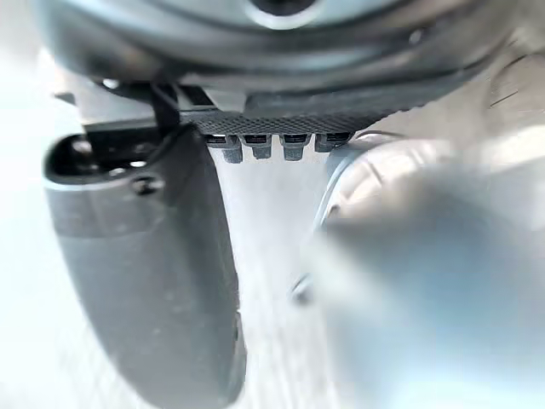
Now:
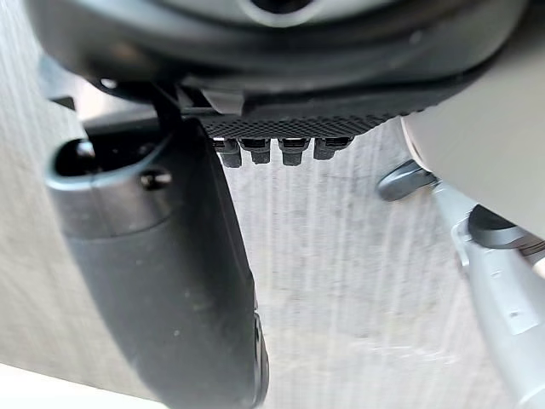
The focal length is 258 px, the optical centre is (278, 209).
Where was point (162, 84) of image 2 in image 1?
on the gripper
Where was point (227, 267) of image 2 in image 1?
on the gripper
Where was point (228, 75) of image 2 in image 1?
on the gripper
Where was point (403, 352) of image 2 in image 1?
out of view
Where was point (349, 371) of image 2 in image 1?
out of view
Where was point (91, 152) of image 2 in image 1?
on the gripper
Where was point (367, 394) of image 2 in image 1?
out of view
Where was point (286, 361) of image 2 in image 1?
out of view
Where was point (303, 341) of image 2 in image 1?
out of view
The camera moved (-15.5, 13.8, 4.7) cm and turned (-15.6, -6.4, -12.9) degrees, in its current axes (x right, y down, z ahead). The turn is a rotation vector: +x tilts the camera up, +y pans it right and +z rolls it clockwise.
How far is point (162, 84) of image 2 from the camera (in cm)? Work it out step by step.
In image 1: it moves with the camera, so can't triangulate
Depth: about 5.0 cm
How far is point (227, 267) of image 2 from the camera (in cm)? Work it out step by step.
In image 1: it moves with the camera, so can't triangulate
Depth: about 6.5 cm
